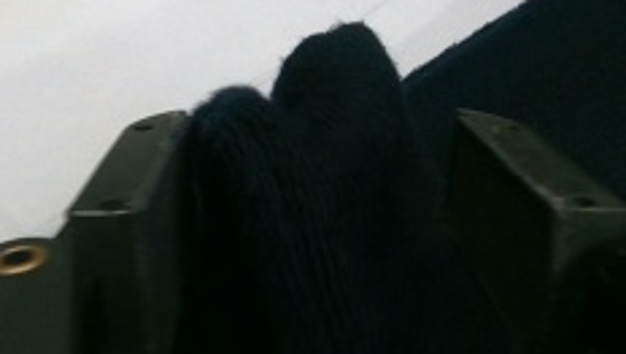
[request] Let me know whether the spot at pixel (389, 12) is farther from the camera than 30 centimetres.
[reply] No.
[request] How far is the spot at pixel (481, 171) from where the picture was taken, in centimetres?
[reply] About 10.0 centimetres.
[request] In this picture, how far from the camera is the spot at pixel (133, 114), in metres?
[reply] About 0.180 metres.
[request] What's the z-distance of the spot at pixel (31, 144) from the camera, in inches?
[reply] About 6.5 inches.
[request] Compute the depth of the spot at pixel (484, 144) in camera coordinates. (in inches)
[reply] About 3.9 inches.
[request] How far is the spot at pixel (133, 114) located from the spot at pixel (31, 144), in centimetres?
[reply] About 3.1 centimetres.
